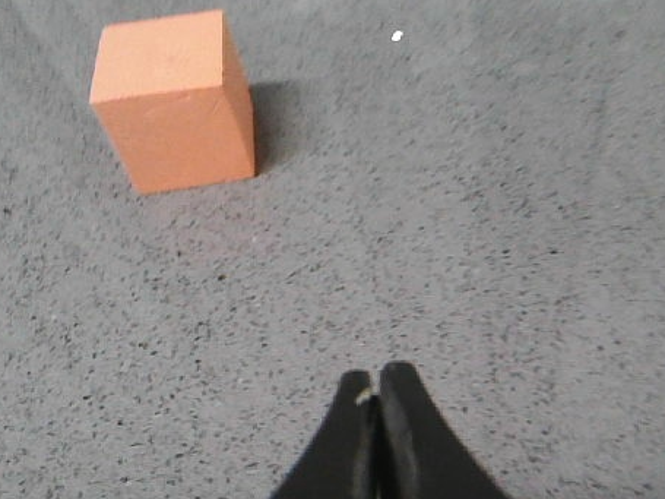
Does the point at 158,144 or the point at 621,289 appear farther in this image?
the point at 158,144

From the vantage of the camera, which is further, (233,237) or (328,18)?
(328,18)

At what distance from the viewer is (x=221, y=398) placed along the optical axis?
0.922ft

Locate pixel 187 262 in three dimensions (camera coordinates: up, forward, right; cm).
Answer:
(-0.6, 32.7, -6.5)

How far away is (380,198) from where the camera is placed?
1.083 ft

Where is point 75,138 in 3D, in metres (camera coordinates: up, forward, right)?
(0.060, 0.396, -0.138)

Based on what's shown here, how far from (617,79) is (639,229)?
0.313 feet

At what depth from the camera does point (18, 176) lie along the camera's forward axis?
384 millimetres

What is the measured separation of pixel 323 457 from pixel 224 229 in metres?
0.257

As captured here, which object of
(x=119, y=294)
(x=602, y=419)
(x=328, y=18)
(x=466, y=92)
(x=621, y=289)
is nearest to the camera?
(x=602, y=419)

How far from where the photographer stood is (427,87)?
37.0 cm

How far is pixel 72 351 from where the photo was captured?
308mm

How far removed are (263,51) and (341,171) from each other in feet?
0.365

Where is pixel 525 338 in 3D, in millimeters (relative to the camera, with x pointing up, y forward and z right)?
(-35, 274, 75)

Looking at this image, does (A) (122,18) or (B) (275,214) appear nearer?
(B) (275,214)

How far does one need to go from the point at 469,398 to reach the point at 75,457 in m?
0.148

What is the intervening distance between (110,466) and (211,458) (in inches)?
1.48

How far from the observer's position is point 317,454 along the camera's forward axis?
88mm

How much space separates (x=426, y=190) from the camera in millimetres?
328

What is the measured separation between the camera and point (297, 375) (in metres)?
0.281

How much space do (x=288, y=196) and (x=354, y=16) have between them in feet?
0.457

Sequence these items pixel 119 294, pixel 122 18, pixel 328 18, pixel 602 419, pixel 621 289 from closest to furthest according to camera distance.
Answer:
pixel 602 419 < pixel 621 289 < pixel 119 294 < pixel 328 18 < pixel 122 18

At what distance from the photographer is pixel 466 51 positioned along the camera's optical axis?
0.382 m
